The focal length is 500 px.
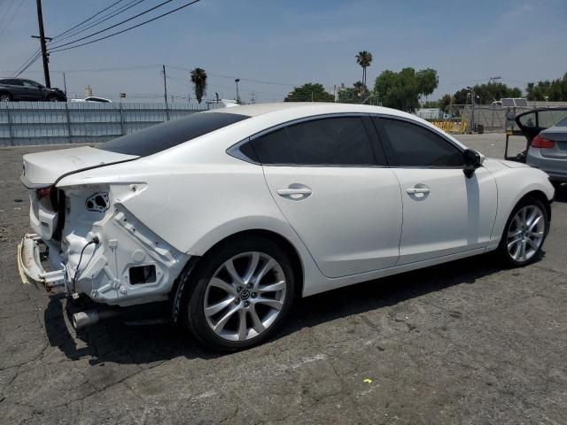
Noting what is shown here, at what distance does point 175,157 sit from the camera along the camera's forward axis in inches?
119

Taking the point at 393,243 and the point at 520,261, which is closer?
the point at 393,243

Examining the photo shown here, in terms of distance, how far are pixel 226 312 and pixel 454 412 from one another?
143cm

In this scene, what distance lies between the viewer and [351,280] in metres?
3.68

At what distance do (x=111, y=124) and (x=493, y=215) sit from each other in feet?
73.9

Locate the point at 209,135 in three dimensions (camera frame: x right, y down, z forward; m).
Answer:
(-0.47, -0.49, 3.20)

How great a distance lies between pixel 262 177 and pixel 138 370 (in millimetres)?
1409

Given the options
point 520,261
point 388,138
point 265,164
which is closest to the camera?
point 265,164

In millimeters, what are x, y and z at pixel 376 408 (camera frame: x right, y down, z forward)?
(492, 1043, 2654)

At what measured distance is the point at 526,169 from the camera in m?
4.84

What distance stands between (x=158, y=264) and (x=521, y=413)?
2110 mm

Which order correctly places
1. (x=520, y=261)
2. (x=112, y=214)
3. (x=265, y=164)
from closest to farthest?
(x=112, y=214), (x=265, y=164), (x=520, y=261)

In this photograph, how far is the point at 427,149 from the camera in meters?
4.12

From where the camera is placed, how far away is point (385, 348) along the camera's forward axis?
3299 millimetres

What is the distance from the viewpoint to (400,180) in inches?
149

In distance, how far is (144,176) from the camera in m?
2.82

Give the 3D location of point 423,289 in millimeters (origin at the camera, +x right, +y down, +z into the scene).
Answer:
(1228, 678, 4367)

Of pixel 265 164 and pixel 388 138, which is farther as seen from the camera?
pixel 388 138

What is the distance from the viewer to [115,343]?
133 inches

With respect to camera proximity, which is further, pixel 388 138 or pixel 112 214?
pixel 388 138

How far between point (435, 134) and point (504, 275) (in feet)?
5.17

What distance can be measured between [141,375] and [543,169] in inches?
293

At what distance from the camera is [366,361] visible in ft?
10.3
